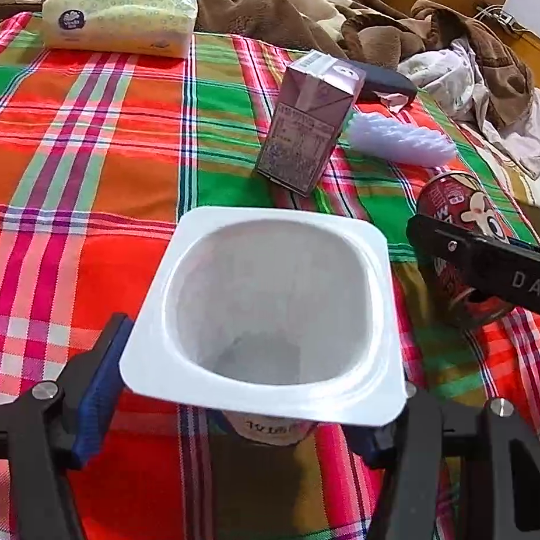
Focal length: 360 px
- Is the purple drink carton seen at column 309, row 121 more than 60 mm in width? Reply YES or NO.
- NO.
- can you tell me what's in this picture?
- a white plastic cup is held near a black gripper over a colorful plaid cloth, with a drink carton, a red can, a bumpy pale lavender object and a soft pack behind it.
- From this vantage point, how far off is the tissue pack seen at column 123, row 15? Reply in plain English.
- Close to 255 mm.
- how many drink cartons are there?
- there is one drink carton.
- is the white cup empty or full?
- empty
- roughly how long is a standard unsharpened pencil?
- a standard unsharpened pencil is about 19 cm long.
